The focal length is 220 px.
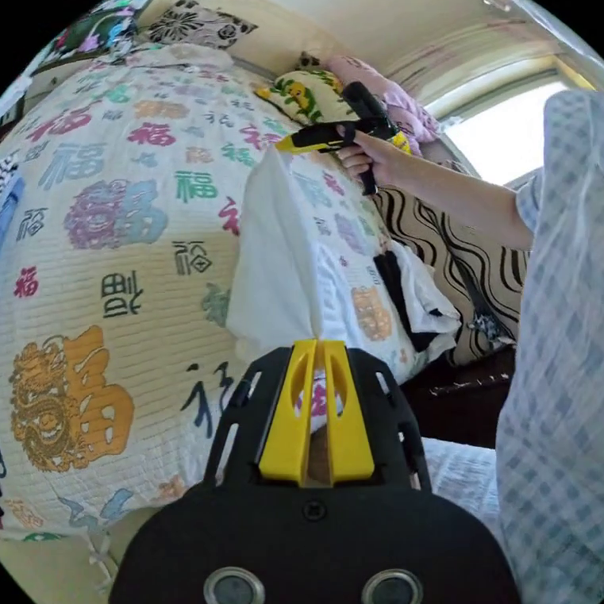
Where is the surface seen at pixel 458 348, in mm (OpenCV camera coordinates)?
(616, 163, 727)

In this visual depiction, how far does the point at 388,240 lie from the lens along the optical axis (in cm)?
93.1

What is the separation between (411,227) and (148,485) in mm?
1154

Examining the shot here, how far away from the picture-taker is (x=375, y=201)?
104.2 cm

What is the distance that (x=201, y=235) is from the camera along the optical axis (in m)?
0.350

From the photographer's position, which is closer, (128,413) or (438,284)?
(128,413)

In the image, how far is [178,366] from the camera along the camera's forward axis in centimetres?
24.8

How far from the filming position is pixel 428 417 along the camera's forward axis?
551 millimetres

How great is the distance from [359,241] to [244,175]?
1.328 feet

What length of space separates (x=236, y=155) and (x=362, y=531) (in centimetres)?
65.8

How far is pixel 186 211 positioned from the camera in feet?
1.146

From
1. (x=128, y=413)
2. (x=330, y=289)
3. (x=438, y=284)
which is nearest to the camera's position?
(x=128, y=413)

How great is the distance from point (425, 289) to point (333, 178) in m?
0.554

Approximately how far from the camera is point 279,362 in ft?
0.329

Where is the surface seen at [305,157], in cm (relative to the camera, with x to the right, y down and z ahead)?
(0.5, -55.2, 76.2)

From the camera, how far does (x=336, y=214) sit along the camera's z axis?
681 millimetres

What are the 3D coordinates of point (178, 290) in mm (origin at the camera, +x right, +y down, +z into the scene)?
(-173, -20, 291)

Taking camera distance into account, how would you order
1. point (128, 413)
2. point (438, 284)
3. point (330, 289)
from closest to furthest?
point (128, 413), point (330, 289), point (438, 284)

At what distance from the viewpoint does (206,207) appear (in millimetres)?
379

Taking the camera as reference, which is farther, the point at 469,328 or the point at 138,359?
the point at 469,328

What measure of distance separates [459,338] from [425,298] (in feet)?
0.894

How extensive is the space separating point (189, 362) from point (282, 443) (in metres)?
0.242

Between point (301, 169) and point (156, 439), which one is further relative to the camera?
point (301, 169)
